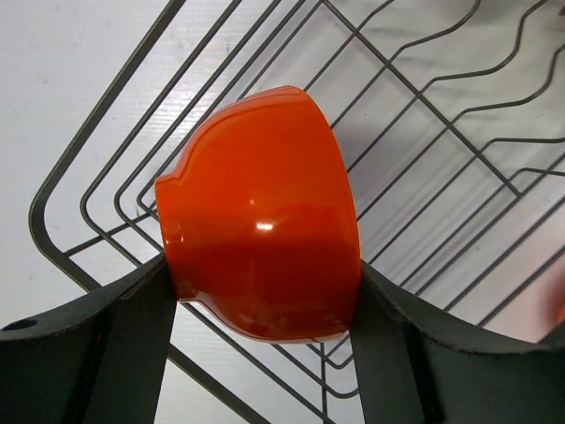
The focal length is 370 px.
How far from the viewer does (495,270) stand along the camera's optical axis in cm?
29.9

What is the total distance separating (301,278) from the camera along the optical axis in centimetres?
11.5

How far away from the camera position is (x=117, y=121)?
282 mm

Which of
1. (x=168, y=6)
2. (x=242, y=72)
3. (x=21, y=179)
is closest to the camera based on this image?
(x=168, y=6)

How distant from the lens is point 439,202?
28.9 centimetres

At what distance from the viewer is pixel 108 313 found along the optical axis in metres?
0.084

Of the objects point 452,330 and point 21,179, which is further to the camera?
point 21,179

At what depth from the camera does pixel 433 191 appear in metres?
0.286

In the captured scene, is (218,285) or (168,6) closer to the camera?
(218,285)

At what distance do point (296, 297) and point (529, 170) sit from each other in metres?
0.255

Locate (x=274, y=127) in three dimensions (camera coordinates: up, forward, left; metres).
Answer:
(0.028, 0.122, 0.003)

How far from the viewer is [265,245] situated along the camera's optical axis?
11.3 cm

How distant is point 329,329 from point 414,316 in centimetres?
4.7

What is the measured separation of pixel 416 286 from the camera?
0.303 m

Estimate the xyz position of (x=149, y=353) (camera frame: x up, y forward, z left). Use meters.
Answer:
(-0.042, 0.106, 0.039)

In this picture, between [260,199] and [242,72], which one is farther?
[242,72]

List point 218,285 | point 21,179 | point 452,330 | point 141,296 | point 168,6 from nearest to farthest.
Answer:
point 452,330 < point 141,296 < point 218,285 < point 168,6 < point 21,179

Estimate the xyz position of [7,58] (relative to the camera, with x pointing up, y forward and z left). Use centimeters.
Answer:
(11.6, 27.5, 20.8)

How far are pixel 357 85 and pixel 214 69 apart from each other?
0.350 feet

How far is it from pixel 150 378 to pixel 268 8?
0.814 feet

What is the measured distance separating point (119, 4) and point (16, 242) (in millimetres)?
210

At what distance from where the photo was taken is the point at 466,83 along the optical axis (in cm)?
26.9

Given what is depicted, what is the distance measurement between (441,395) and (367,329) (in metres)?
0.048
